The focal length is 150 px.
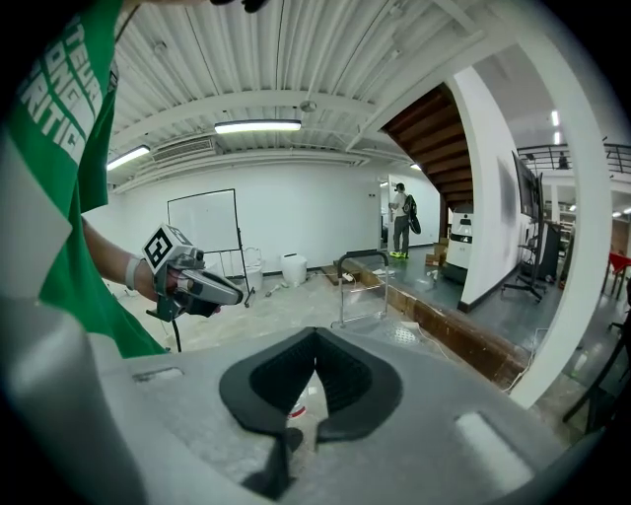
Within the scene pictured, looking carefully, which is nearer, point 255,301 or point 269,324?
point 269,324

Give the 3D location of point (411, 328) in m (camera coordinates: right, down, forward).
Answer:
(1.028, 0.797, 1.350)

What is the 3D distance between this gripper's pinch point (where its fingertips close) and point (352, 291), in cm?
123.0

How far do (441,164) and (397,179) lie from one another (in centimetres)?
175.0

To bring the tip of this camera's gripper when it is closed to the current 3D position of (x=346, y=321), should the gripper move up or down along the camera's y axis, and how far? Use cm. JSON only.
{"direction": "down", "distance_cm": 57.9}

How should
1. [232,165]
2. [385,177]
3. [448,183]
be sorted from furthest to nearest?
1. [385,177]
2. [232,165]
3. [448,183]

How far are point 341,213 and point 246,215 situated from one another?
2118mm

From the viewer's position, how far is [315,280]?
9.665ft

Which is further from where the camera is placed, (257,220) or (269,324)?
(257,220)

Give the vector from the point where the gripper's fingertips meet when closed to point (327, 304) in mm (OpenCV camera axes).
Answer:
(176, 652, 1958)

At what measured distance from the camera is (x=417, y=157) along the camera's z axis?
2.127 metres

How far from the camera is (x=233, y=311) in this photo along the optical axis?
6.262 ft

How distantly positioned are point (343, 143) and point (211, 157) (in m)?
2.661

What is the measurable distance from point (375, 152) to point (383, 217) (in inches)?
65.12

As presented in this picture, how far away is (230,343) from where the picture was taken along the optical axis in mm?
1302

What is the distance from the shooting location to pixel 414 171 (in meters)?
3.657

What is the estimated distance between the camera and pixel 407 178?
11.957 ft

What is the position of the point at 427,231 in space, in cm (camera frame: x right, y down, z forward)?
(356.4, -75.4, 410.7)

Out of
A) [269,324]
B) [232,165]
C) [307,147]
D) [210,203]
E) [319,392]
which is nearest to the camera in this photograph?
[319,392]

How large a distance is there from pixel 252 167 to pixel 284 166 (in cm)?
68.1

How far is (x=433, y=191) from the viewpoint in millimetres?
3938

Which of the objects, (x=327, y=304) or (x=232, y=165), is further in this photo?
(x=232, y=165)

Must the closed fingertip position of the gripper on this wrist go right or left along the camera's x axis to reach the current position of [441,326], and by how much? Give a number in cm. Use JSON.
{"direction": "right", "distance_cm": 120.4}

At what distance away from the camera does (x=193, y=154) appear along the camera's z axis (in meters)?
1.992

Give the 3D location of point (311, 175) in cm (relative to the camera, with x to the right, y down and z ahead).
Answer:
(-10.9, -178.1, 309.8)

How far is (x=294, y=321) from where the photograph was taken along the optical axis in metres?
1.714

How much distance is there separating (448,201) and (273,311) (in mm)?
3939
